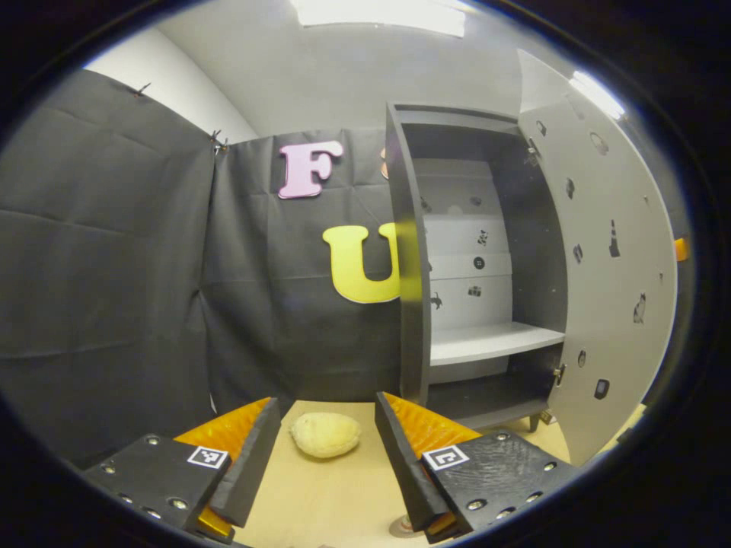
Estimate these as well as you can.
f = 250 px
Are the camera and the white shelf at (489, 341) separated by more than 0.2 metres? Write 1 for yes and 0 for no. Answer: 1
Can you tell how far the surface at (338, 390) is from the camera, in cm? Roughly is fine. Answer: 88 centimetres
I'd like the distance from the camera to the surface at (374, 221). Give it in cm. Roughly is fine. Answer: 97 centimetres
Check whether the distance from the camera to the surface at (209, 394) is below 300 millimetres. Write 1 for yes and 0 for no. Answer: 0
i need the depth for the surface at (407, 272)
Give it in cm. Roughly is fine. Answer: 60 centimetres
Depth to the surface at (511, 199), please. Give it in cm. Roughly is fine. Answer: 67 centimetres
